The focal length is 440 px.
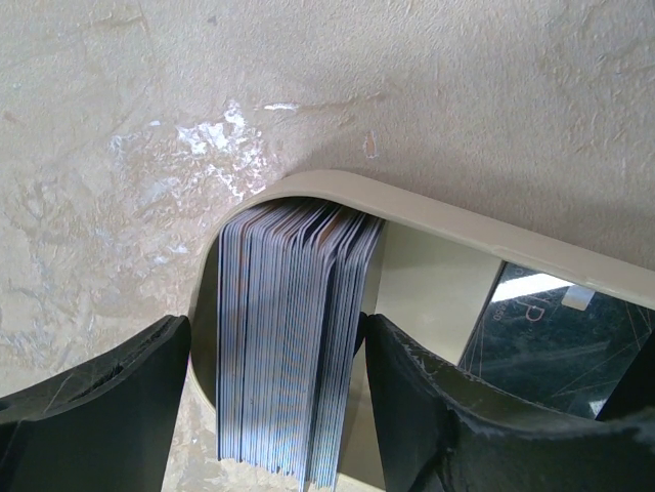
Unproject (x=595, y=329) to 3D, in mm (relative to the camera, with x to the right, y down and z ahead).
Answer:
(96, 30, 163)

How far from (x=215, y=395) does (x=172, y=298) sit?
7.3 centimetres

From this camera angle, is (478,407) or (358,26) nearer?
(478,407)

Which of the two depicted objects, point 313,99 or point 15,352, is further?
point 15,352

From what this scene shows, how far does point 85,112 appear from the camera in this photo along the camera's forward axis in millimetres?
178

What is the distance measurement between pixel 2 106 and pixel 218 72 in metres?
0.10

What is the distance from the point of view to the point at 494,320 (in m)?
0.17

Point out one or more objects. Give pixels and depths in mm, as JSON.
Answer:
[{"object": "tan oval tray", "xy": [471, 231], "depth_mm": 144}]

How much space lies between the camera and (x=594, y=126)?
0.485 feet

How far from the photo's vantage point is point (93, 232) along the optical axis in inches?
7.77

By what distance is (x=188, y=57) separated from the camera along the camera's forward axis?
0.16 metres

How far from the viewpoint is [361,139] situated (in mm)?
162

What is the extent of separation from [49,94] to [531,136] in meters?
0.19

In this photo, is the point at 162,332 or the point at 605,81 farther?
the point at 605,81

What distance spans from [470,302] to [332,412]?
0.241 feet

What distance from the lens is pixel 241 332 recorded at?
0.409 ft

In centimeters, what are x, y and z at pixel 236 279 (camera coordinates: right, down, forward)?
(-2.5, 0.9, 12.0)

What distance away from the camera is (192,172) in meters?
0.18
